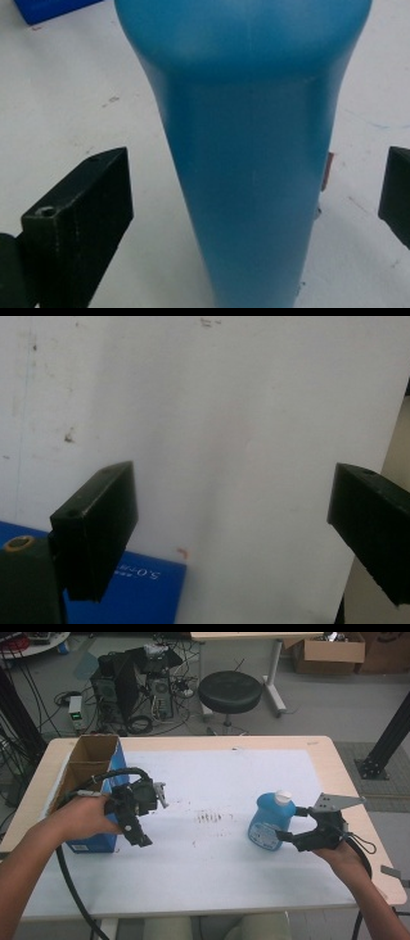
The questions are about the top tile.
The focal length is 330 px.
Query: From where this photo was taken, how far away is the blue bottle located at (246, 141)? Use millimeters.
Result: 66 mm
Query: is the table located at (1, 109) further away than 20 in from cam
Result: Nope
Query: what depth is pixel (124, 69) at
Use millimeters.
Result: 325 mm
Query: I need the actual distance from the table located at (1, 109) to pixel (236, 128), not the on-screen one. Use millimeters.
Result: 310 mm
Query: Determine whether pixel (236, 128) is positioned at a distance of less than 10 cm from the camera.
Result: Yep
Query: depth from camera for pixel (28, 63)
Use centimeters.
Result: 35.2 cm
